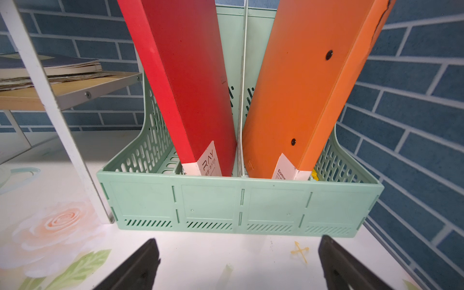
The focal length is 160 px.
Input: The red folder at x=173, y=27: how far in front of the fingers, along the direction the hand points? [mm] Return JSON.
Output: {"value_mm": 139}
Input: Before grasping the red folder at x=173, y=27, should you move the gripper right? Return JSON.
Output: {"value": false}
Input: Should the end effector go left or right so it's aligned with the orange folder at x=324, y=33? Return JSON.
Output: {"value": "right"}
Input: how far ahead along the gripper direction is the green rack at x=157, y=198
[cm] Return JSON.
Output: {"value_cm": 9.0}
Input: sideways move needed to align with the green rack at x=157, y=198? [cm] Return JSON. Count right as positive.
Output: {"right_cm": -9.6}
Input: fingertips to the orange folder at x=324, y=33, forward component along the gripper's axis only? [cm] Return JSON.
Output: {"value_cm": 14.3}
